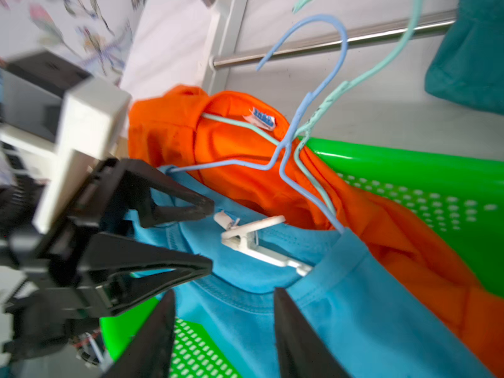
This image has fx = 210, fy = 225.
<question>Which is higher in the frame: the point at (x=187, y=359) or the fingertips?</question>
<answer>The fingertips are higher in the frame.</answer>
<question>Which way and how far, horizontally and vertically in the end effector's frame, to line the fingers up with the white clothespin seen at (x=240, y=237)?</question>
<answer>It's 1.2 cm to the right and 2.4 cm down.</answer>
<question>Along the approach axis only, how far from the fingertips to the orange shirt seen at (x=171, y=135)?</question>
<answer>14.4 cm more.</answer>
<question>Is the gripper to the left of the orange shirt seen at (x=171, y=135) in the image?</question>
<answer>No</answer>
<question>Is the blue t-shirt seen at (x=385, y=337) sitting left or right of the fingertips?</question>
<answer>Right, judging by the image.</answer>
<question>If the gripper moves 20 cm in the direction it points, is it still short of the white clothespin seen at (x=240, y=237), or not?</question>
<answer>No</answer>
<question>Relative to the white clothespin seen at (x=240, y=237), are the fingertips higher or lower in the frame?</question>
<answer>The fingertips are lower in the frame.</answer>
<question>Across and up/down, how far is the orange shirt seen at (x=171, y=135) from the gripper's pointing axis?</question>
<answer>To line the gripper up with the orange shirt seen at (x=171, y=135) in its own frame, it should move 5.4 cm to the left and 3.2 cm up.</answer>
